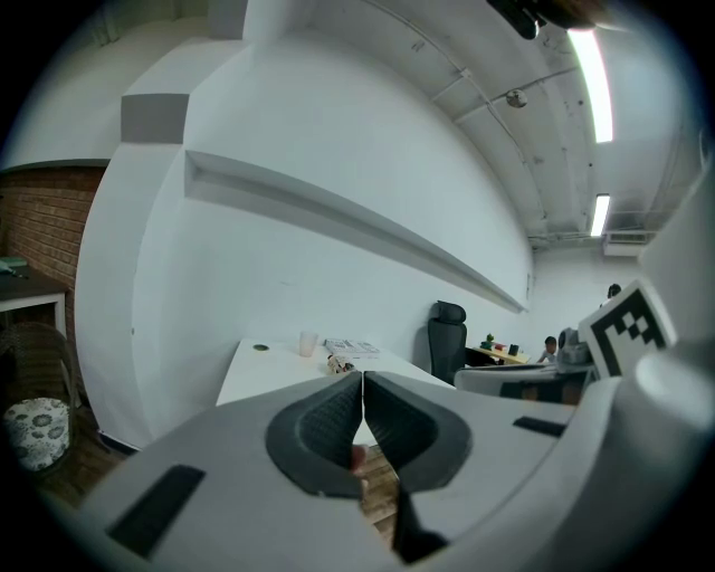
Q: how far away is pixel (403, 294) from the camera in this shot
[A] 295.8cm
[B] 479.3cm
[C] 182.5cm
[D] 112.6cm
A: D
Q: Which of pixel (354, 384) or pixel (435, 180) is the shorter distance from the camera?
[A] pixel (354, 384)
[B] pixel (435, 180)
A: A
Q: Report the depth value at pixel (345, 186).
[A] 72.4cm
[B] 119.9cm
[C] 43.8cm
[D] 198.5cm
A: A
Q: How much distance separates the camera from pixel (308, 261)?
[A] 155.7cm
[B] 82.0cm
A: B
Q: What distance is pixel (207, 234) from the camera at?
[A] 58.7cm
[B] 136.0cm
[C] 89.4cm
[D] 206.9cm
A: A
